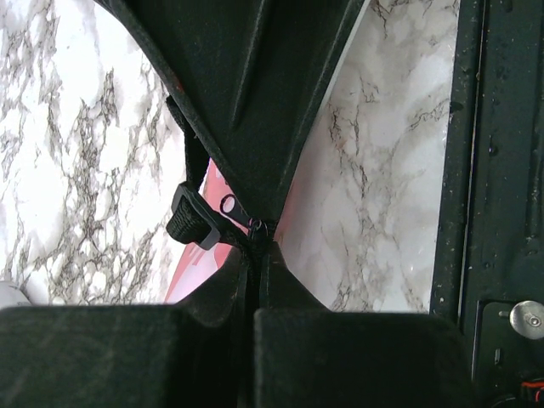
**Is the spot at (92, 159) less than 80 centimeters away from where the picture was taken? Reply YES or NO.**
YES.

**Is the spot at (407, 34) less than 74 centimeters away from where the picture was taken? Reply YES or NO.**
YES.

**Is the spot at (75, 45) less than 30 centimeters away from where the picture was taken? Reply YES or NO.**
NO.

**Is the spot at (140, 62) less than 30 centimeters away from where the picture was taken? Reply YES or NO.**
NO.

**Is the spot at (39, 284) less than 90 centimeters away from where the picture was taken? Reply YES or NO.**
YES.

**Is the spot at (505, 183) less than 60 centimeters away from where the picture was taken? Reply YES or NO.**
YES.

